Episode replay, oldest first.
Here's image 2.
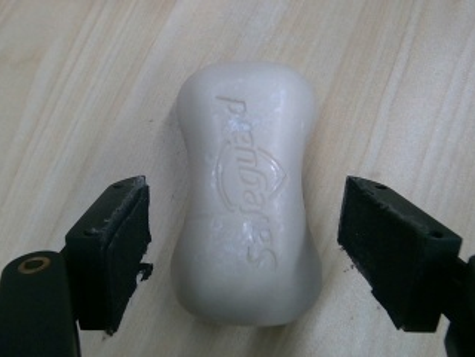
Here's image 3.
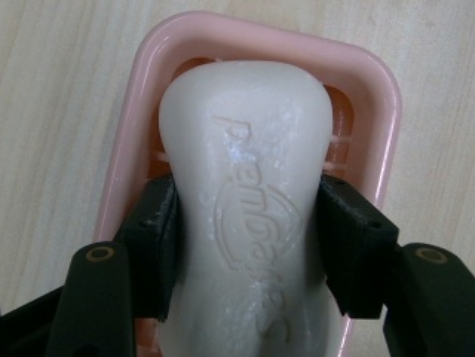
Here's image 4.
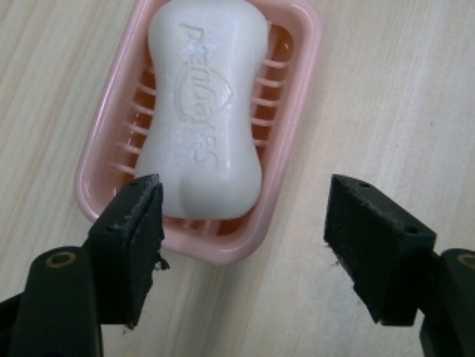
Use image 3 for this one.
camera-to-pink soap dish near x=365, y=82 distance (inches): 4.1
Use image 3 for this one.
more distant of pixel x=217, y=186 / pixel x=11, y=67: pixel x=11, y=67
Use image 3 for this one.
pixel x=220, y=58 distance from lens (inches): 4.1
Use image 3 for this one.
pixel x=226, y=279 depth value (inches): 2.7
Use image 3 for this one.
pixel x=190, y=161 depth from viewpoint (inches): 2.9
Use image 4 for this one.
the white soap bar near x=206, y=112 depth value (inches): 4.7
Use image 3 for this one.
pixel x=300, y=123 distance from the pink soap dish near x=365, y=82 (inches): 1.7
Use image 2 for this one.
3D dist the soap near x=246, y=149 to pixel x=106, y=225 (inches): 2.1
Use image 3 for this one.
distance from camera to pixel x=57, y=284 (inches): 5.0
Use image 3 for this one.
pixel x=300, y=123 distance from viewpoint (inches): 2.9
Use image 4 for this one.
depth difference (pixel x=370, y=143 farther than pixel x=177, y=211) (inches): 1.8
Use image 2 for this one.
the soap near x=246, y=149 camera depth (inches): 4.2
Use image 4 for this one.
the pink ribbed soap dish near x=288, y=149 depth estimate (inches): 5.3
